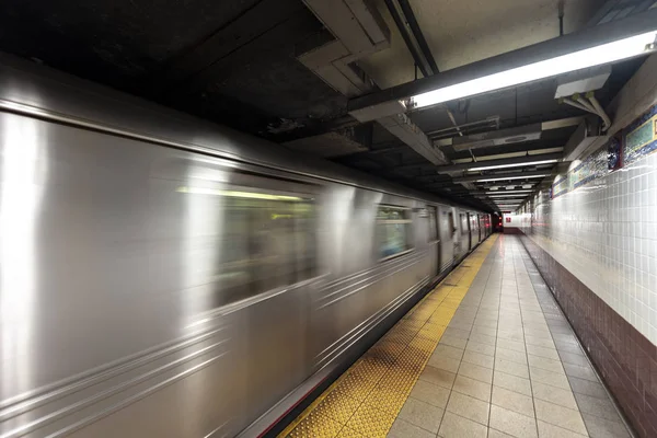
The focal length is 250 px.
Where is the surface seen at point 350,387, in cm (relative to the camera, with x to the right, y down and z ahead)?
(23, 171, 256)

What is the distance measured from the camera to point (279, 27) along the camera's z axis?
1.28m

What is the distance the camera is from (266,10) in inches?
46.0

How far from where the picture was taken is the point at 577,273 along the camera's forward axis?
3537 mm

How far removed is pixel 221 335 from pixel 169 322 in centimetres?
36

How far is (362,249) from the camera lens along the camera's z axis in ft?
10.6

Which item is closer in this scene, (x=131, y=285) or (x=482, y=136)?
(x=131, y=285)

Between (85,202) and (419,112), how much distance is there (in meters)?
2.80

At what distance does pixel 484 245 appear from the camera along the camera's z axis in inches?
587

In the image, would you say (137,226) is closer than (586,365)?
Yes

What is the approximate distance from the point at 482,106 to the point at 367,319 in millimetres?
2806

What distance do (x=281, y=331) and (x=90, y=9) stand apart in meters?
2.15

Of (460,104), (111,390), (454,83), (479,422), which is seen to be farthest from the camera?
(460,104)

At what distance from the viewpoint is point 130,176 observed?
3.96 ft

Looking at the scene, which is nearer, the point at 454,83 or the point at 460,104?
the point at 454,83

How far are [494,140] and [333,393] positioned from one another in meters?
3.23

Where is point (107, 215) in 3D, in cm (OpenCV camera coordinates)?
(-99, -2, 113)

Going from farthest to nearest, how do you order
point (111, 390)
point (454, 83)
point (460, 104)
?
point (460, 104)
point (454, 83)
point (111, 390)

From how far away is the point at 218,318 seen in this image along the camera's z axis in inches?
62.2

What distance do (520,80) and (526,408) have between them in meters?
2.70

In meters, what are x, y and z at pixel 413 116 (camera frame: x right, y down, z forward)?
(0.94, -1.13, 2.77)

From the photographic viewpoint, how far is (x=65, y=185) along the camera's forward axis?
1.02m

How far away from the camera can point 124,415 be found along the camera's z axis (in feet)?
3.85
